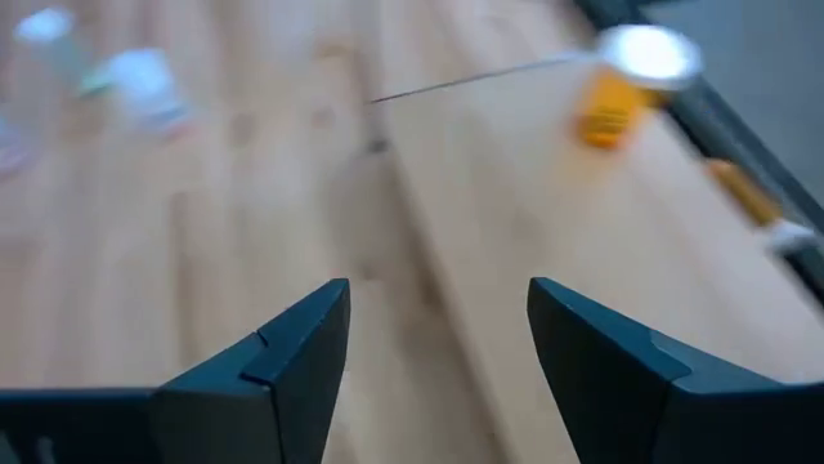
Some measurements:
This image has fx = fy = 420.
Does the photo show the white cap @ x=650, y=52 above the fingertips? yes
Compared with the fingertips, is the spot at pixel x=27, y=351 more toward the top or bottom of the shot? bottom
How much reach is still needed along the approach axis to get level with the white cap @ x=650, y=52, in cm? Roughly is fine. around 18 cm
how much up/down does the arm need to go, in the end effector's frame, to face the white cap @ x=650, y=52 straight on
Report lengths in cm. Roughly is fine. 7 cm up
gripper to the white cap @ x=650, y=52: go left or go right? right
